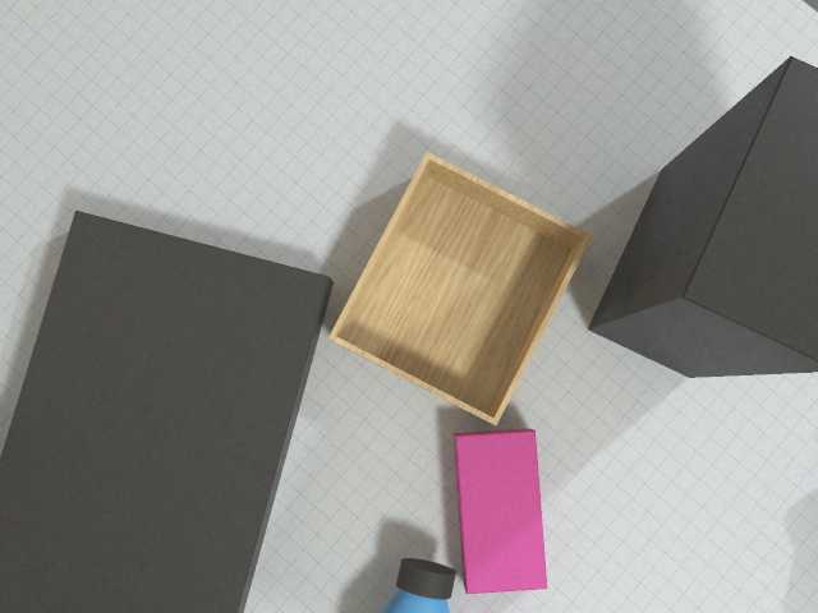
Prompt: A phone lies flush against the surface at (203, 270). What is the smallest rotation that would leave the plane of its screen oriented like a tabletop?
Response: 0°.

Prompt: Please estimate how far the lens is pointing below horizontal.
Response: 85°.

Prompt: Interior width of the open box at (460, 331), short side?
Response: 9.4 centimeters.

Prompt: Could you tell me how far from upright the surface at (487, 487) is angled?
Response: 90°.

